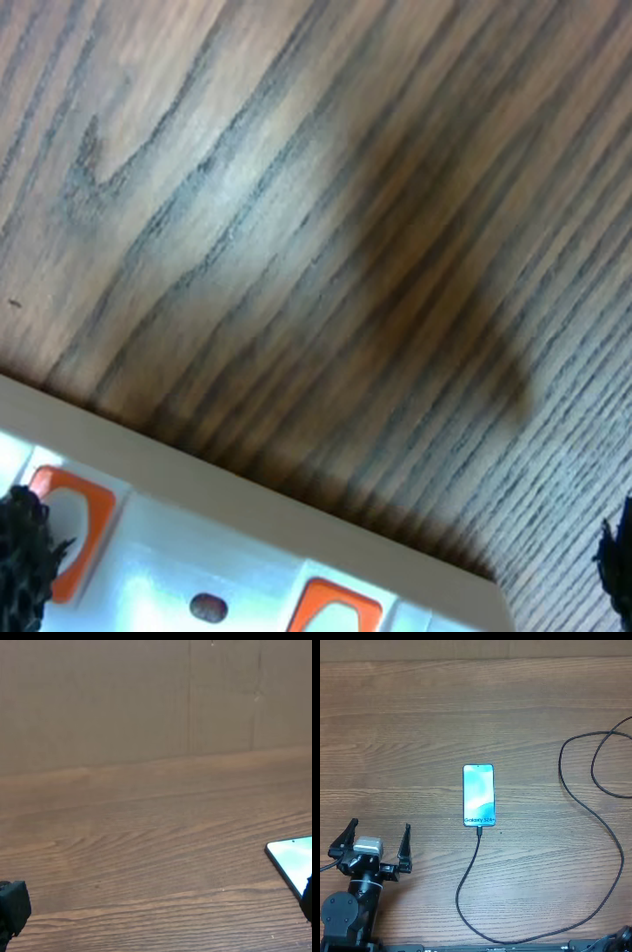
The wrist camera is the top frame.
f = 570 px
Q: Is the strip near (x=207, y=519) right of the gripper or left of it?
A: left
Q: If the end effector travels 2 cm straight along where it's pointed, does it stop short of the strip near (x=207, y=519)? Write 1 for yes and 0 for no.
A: 0
